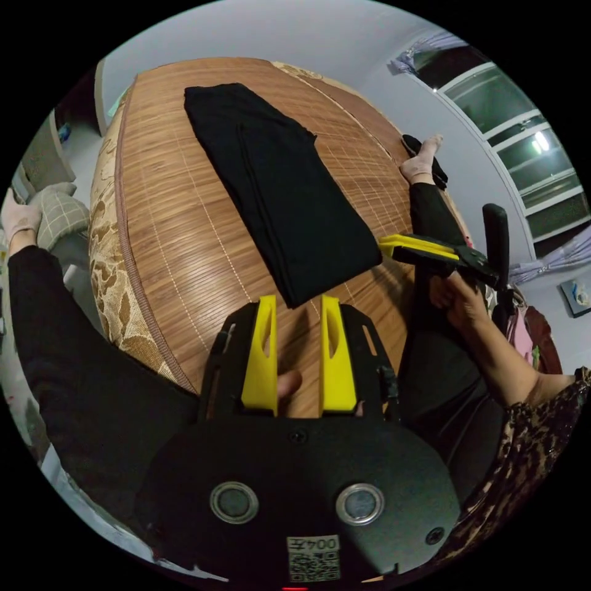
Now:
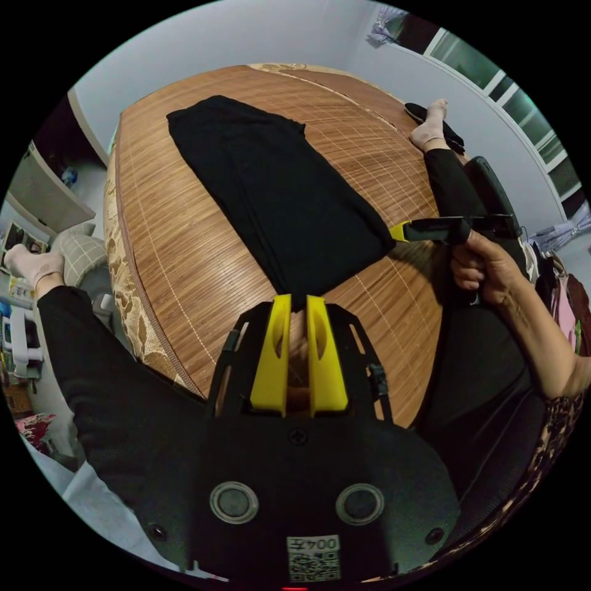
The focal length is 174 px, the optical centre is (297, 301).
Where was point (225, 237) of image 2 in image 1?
[230, 225]
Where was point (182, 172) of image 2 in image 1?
[193, 149]
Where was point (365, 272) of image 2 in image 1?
[352, 281]
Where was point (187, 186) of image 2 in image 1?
[197, 165]
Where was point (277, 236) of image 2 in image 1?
[284, 235]
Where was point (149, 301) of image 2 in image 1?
[139, 278]
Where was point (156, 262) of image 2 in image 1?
[152, 235]
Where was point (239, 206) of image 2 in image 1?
[250, 198]
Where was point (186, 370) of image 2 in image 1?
[176, 359]
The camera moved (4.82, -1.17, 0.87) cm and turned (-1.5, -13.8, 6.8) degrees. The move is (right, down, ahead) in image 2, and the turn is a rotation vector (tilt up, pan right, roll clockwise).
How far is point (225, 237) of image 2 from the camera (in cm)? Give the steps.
Match in image 1: (230, 225)
Lens distortion: too large to triangulate
Depth by eye ≈ 20.5 cm
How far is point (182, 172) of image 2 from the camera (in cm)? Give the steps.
Match in image 1: (193, 149)
Lens distortion: too large to triangulate
Depth by eye ≈ 21.1 cm
